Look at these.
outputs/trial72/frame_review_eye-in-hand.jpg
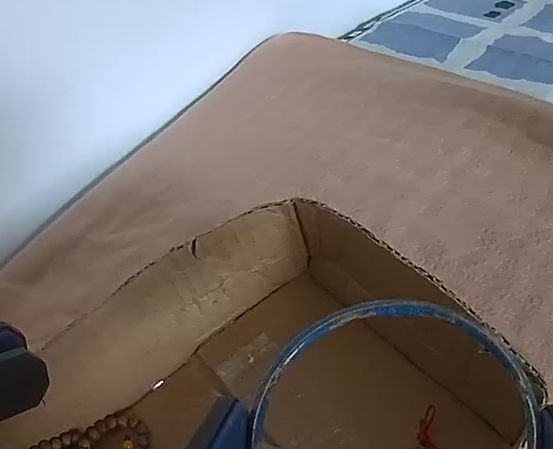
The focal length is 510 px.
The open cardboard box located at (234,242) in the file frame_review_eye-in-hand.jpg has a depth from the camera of 262 mm.
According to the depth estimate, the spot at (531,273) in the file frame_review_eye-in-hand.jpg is 271 mm from the camera.
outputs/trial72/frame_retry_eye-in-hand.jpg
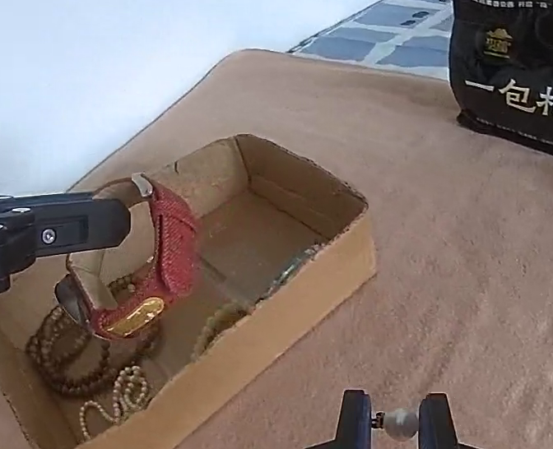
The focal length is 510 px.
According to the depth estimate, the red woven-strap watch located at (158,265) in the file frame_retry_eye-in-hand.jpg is 162 mm from the camera.
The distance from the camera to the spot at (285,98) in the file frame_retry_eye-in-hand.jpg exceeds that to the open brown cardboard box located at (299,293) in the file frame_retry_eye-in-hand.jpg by 289 mm.
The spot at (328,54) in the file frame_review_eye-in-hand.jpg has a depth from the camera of 485 mm.
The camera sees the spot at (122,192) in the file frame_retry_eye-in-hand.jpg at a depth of 194 mm.
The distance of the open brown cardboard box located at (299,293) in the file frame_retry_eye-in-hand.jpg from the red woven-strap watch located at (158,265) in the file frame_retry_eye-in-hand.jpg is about 153 mm.
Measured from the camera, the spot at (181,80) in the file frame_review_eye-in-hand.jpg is 468 mm away.
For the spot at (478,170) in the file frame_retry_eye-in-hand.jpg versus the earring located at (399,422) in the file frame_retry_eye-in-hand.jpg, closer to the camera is the earring located at (399,422) in the file frame_retry_eye-in-hand.jpg.
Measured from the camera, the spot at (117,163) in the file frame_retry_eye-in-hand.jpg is 570 mm away.
